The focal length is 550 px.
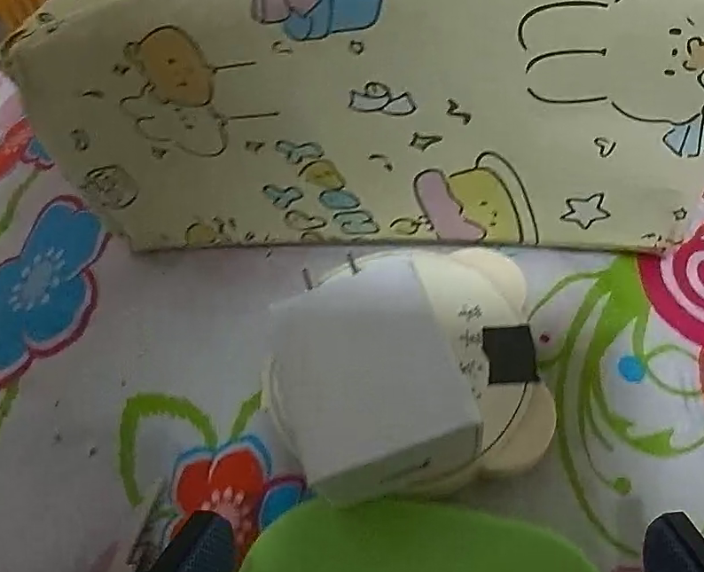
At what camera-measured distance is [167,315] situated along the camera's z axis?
0.182 meters

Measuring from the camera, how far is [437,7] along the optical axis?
102 millimetres

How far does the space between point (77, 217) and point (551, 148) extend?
202mm

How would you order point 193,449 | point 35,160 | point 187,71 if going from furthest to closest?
point 35,160, point 193,449, point 187,71

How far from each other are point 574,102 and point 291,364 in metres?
0.088

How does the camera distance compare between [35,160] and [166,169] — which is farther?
[35,160]

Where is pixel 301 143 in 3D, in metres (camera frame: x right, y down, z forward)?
(-0.014, -0.037, 0.140)

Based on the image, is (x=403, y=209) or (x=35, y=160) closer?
(x=403, y=209)

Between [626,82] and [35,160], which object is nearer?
[626,82]

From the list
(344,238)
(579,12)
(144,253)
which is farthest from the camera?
(144,253)

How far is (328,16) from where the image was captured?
0.108m

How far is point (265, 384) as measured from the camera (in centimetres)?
15.0

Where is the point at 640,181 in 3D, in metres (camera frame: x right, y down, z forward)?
(0.075, -0.030, 0.129)

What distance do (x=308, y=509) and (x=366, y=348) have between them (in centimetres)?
4.4

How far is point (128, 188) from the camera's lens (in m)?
0.165

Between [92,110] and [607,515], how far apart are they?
0.577ft

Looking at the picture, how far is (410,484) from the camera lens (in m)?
0.121

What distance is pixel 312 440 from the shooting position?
11.0 cm

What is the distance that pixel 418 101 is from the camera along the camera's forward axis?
0.405 feet

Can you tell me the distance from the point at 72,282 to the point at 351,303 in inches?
5.51

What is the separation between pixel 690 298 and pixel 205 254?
166mm

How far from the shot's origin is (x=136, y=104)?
13.4 centimetres

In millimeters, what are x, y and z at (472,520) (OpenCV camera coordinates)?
(27, 55, 117)
